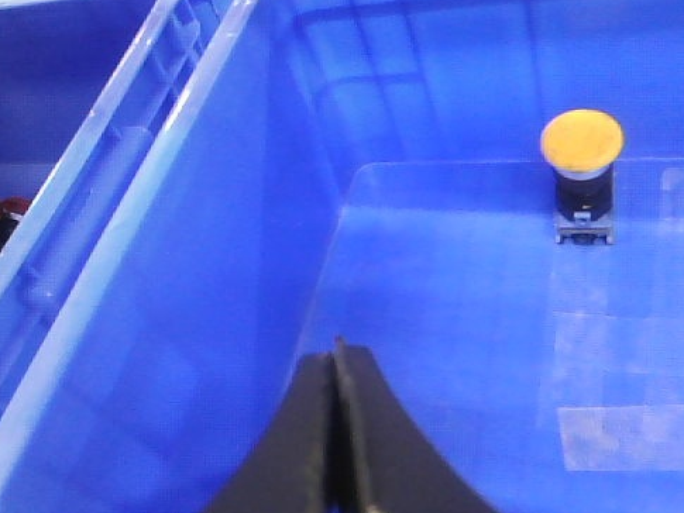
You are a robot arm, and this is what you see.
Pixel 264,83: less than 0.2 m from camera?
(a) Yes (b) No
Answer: b
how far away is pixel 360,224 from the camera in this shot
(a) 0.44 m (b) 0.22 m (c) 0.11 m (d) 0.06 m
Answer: a
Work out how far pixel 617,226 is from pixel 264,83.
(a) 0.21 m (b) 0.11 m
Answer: a
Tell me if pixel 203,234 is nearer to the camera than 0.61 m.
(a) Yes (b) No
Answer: a
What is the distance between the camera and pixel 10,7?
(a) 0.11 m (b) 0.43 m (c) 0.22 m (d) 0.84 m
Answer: b
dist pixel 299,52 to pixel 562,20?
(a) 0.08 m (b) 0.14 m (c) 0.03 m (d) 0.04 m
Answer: b
